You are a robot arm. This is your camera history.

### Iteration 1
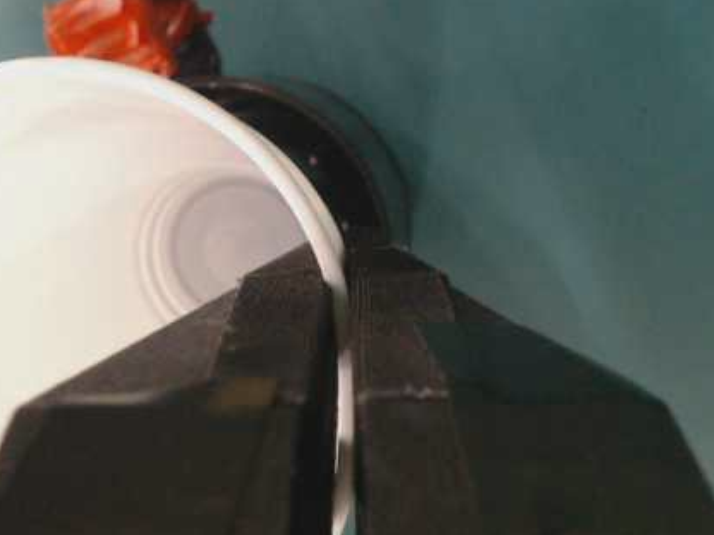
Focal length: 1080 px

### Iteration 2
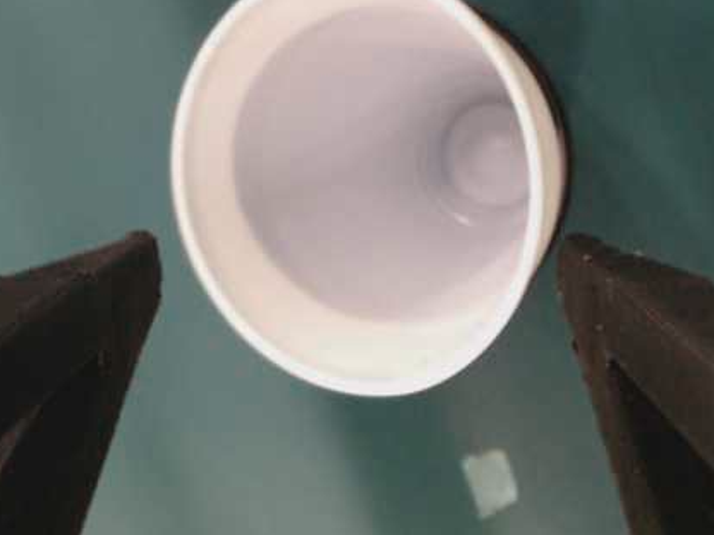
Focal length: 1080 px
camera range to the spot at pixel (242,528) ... 30.9 centimetres
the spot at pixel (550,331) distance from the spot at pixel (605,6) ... 8.6 centimetres
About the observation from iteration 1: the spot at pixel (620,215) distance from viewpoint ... 26.5 centimetres
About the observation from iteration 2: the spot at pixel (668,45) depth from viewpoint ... 27.0 centimetres
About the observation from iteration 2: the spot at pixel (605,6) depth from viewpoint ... 27.0 centimetres
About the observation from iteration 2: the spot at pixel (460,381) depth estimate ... 29.4 centimetres
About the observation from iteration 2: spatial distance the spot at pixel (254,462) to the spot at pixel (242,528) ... 2.1 centimetres
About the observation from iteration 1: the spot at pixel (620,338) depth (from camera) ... 27.1 centimetres
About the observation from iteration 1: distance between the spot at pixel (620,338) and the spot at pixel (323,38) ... 10.6 centimetres
